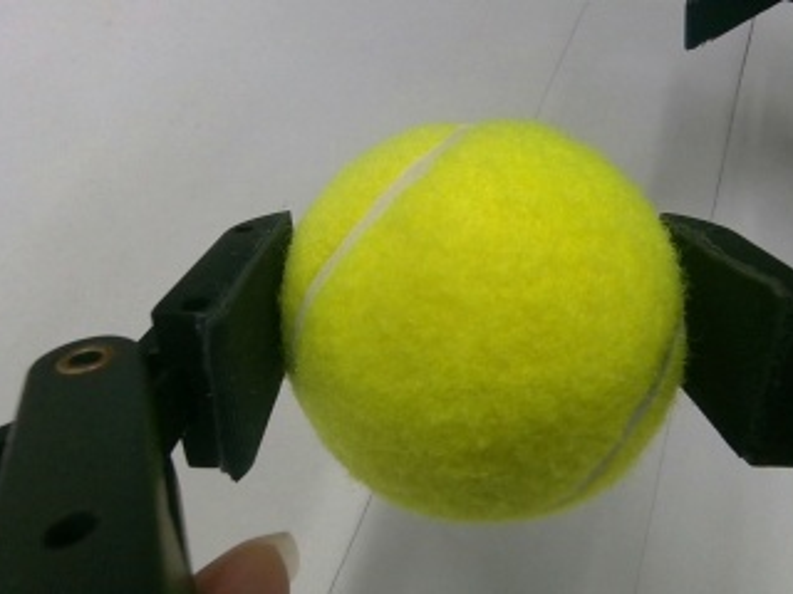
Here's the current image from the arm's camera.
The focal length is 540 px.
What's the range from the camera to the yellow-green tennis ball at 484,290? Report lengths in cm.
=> 7.3 centimeters
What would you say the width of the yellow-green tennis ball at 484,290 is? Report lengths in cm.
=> 6.4 centimeters
